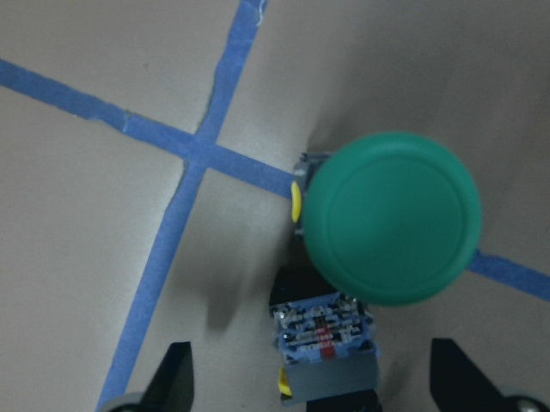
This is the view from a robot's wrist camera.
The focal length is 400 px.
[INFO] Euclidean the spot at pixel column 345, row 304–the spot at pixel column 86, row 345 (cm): 12
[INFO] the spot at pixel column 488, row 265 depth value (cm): 16
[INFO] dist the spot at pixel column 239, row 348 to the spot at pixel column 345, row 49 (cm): 13
